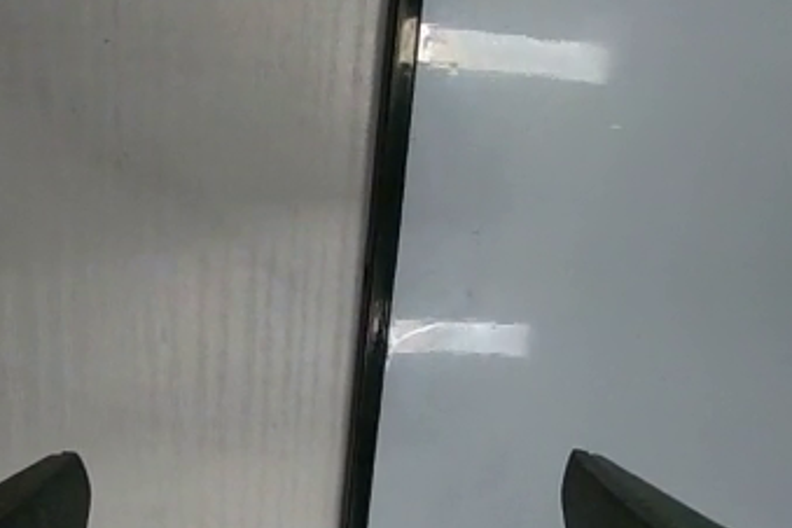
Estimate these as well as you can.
Counting only the direction the gripper points, the whiteboard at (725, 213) is ahead of the jaw tips by 79 mm.
The whiteboard lies to the gripper's right.
